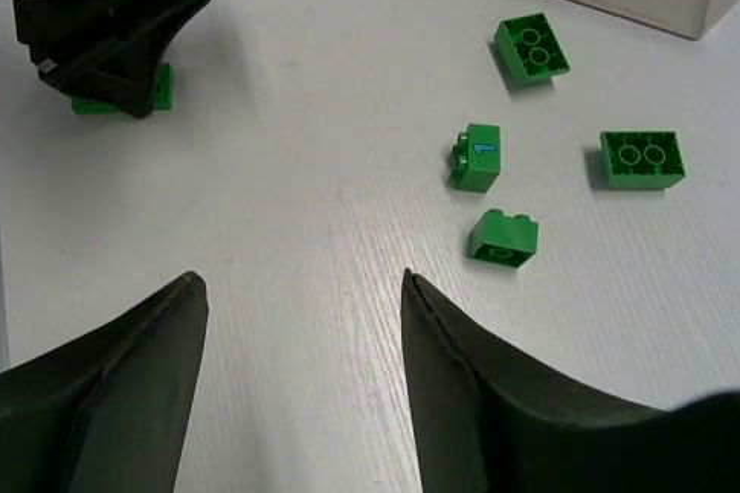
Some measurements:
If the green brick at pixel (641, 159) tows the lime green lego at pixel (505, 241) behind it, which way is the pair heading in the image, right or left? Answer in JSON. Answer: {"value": "right"}
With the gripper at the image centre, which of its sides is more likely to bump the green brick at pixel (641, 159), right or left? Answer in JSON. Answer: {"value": "right"}
